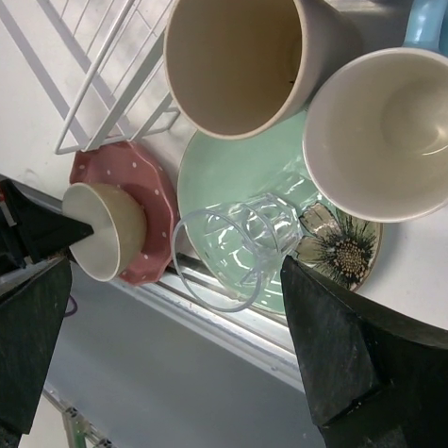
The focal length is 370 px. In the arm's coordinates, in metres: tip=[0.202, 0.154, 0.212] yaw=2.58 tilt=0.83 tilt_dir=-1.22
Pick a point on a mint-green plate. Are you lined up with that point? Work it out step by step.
Mint-green plate: pixel (221, 170)
Where the gripper would land, going straight down: (350, 166)
Error right in the picture ≈ -0.116 m
Error up in the picture ≈ -0.022 m
Picture right, in the arm's axes = (cos(yaw), sin(yaw)) = (cos(2.58), sin(2.58)) = (-0.846, 0.533)
Picture up, in the arm's axes = (-sin(yaw), cos(yaw)) = (-0.533, -0.846)
Move = error right · picture right + error up · picture up = -0.116 · (-0.846, 0.533) + (-0.022) · (-0.533, -0.846) = (0.110, -0.043) m
Goal = tip + move = (0.202, 0.154) + (0.110, -0.043) = (0.312, 0.111) m
Distance to move = √(0.110² + (-0.043)²) = 0.118 m
Lined up (within 0.02 m)? 0.118 ≥ 0.02, so no
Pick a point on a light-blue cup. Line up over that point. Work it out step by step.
Light-blue cup: pixel (392, 136)
Where the gripper would land, going straight down: (350, 166)
Error right in the picture ≈ 0.028 m
Error up in the picture ≈ 0.028 m
Picture right, in the arm's axes = (cos(yaw), sin(yaw)) = (cos(2.58), sin(2.58)) = (-0.846, 0.533)
Picture up, in the arm's axes = (-sin(yaw), cos(yaw)) = (-0.533, -0.846)
Move = error right · picture right + error up · picture up = 0.028 · (-0.846, 0.533) + 0.028 · (-0.533, -0.846) = (-0.039, -0.009) m
Goal = tip + move = (0.202, 0.154) + (-0.039, -0.009) = (0.163, 0.145) m
Distance to move = √((-0.039)² + (-0.009)²) = 0.040 m
Lined up already (within 0.02 m)? 0.040 ≥ 0.02, so no
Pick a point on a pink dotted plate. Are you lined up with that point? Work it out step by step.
Pink dotted plate: pixel (122, 164)
Where the gripper would land, going straight down: (350, 166)
Error right in the picture ≈ -0.262 m
Error up in the picture ≈ -0.041 m
Picture right, in the arm's axes = (cos(yaw), sin(yaw)) = (cos(2.58), sin(2.58)) = (-0.846, 0.533)
Picture up, in the arm's axes = (-sin(yaw), cos(yaw)) = (-0.533, -0.846)
Move = error right · picture right + error up · picture up = -0.262 · (-0.846, 0.533) + (-0.041) · (-0.533, -0.846) = (0.244, -0.105) m
Goal = tip + move = (0.202, 0.154) + (0.244, -0.105) = (0.446, 0.049) m
Distance to move = √(0.244² + (-0.105)²) = 0.266 m
Lined up (within 0.02 m)? 0.266 ≥ 0.02, so no
